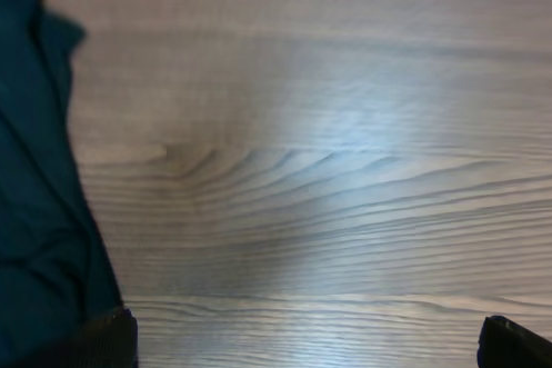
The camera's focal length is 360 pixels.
Figure out the distance from the fingertips to the black garment seen at (33, 276). Measure in inches. Tell me briefly.
Answer:
The distance separating the black garment seen at (33, 276) from the fingertips is 10.9 inches.
